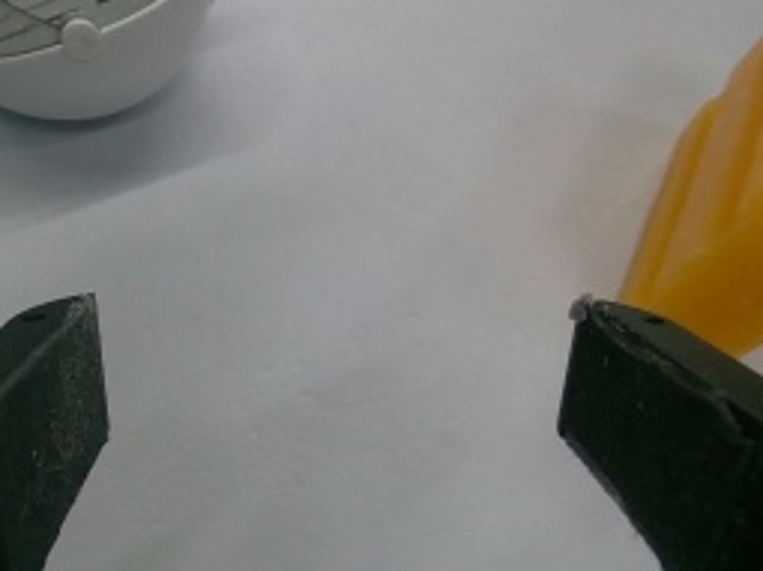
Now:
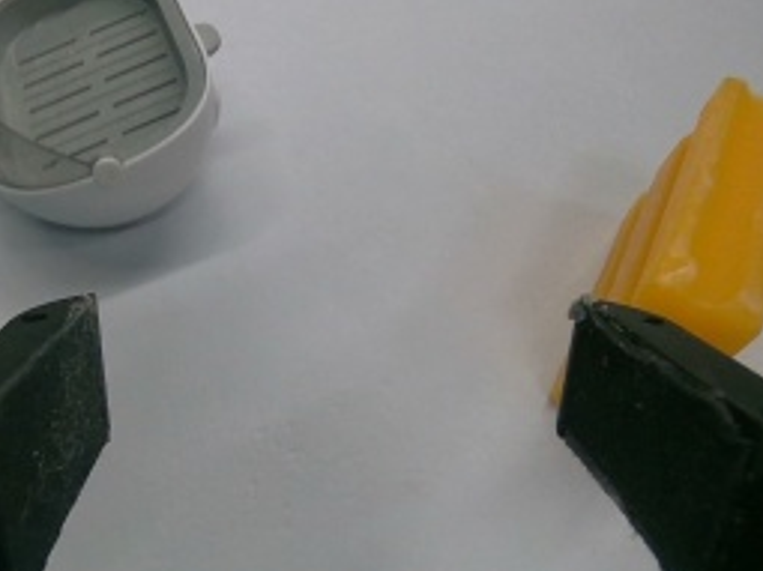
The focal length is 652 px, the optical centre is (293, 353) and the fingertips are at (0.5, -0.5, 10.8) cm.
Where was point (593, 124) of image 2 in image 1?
[645, 23]
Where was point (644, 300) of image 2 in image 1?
[760, 207]
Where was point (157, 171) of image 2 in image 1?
[142, 47]
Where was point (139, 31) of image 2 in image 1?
out of view
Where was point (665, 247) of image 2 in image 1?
out of view
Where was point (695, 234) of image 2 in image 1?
out of view
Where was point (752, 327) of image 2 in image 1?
out of view
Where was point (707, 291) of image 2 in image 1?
out of view
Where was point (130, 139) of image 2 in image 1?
[107, 7]
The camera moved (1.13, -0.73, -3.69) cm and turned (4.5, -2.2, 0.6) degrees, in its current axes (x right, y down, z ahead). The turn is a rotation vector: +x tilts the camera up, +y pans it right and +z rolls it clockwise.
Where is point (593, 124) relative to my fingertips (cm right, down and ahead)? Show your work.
In image 1: (645, 23)
Lens distortion: small
Corrected for the turn = (645, 23) rotated by (-4.5, 2.2, -0.6) degrees = (661, 75)
Shift in x = 661 - 593 = 68 px
Pixels from centre = 661 - 293 = 368 px
Depth = (focal length * move right - pixels from centre * move ahead) / shift = (652 * 1.13 - 368 * (-3.69)) / 68 = (736.76 - (-1357.92)) / 68 = 2094.68 / 68 = 30.8 cm
Right of the camera ≈ 14.4 cm
Down from the camera ≈ -11.0 cm
Offset = (right, down, depth) - fingertips = (14.4, -11.0, 30.8) - (0.5, -0.5, 10.8) = (13.9, -10.5, 20.0) cm
Between the fingers? no
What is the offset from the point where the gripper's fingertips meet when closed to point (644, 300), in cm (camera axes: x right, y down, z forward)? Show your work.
In image 1: (760, 207)
Lens distortion: small
Corrected for the turn = (760, 207) rotated by (-4.5, 2.2, -0.6) degrees = (790, 252)
Shift in x = 790 - 644 = 146 px
Pixels from centre = 790 - 293 = 497 px
Depth = (focal length * move right - pixels from centre * move ahead) / shift = (652 * 1.13 - 497 * (-3.69)) / 146 = (736.76 - (-1833.93)) / 146 = 2570.69 / 146 = 17.6 cm
Right of the camera = (x - centre x) * depth / focal length = (644 - 293) * 17.6 / 652 = 9.5 cm
Down from the camera = (y - centre y) * depth / focal length = (300 - 353) * 17.6 / 652 = -1.4 cm
Offset = (right, down, depth) - fingertips = (9.5, -1.4, 17.6) - (0.5, -0.5, 10.8) = (9.0, -0.9, 6.8) cm
Between the fingers? no
